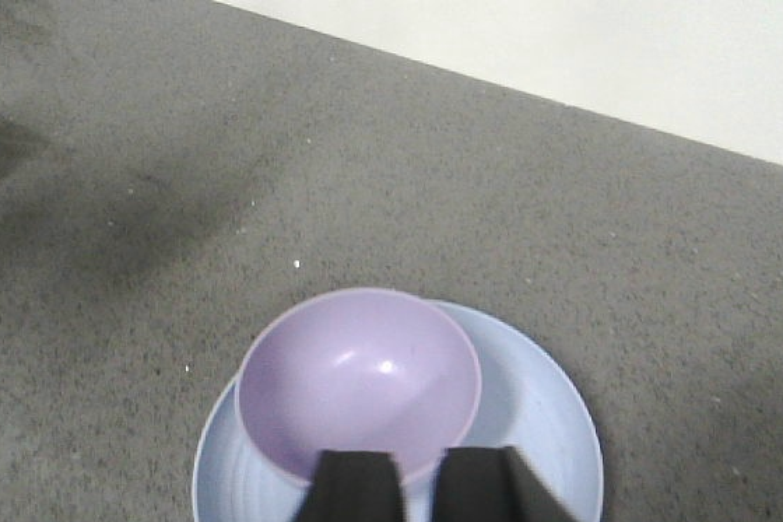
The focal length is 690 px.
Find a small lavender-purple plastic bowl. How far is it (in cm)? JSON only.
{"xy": [364, 367], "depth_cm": 42.9}
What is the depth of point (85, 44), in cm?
70.4
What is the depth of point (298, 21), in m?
0.726
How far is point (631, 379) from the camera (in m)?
0.444
